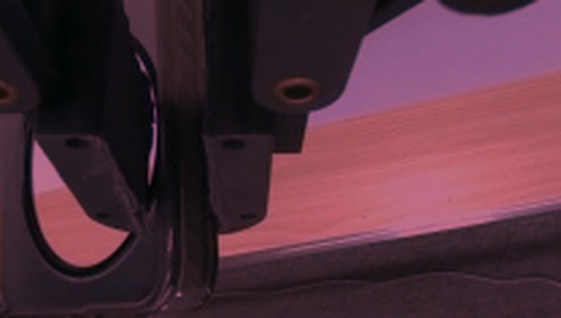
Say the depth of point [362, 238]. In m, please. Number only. 1.32
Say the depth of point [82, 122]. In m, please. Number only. 0.08
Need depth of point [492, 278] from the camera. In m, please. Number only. 1.38
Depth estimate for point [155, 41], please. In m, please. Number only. 0.11
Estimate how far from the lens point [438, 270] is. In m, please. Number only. 1.38
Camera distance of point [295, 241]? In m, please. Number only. 0.37
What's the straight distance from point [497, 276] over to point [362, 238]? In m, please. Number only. 0.34
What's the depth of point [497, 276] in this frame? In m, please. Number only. 1.38
